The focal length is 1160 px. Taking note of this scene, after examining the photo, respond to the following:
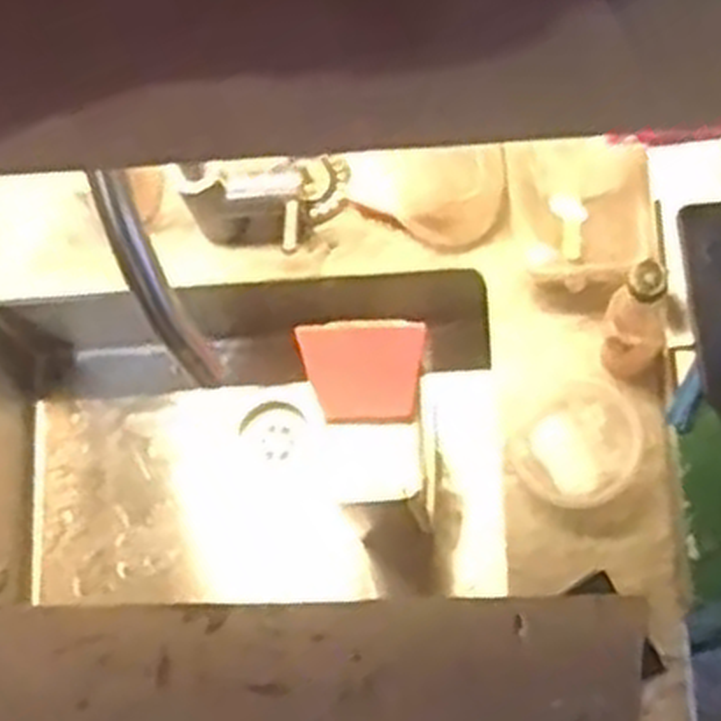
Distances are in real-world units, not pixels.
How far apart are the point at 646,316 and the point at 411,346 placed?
0.201 m

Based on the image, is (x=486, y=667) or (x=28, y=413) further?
(x=28, y=413)

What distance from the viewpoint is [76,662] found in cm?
103.6

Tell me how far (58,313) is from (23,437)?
14.3 cm

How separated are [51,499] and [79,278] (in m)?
0.294

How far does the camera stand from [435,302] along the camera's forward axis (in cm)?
128.1

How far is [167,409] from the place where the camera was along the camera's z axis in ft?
4.399

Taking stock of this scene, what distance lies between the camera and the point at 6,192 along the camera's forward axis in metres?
1.164

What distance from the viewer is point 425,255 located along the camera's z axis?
110.9cm

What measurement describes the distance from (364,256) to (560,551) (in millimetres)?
336

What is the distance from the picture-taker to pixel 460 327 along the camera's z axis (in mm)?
1291

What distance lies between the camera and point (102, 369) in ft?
4.427

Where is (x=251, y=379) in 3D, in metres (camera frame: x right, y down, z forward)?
(-0.121, 0.022, 1.322)

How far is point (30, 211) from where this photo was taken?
3.837 feet

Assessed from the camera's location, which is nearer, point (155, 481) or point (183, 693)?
point (183, 693)

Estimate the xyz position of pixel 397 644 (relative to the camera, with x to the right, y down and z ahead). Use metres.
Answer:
(0.032, 0.251, 1.017)

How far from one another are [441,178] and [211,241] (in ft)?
0.741

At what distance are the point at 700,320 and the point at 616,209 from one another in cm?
15.8

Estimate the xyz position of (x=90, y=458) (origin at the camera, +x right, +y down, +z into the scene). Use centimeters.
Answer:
(-29.9, 11.1, 132.9)

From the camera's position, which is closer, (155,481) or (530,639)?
(530,639)

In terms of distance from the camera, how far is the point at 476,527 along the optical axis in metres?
1.299
